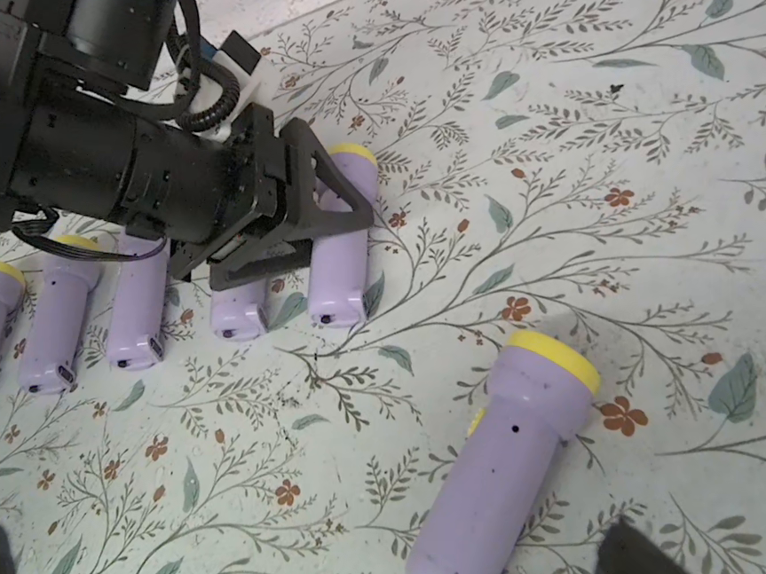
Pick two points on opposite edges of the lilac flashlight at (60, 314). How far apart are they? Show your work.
Physical size ≈ 10.3 cm
Opposite edges: (44, 392), (72, 259)
Size in the image = √((72 - 44)² + (392 - 259)²) = 136 px
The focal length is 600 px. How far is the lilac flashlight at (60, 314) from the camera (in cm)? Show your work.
Distance from the camera = focal length · physical size / size in the image = 600 · 10.3 / 136 = 45.4 cm
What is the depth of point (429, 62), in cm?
50.7
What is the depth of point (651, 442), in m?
0.28
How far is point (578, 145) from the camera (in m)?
0.39
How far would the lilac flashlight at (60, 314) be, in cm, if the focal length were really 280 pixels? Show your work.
Distance from the camera = focal length · physical size / size in the image = 280 · 10.3 / 136 = 21.2 cm
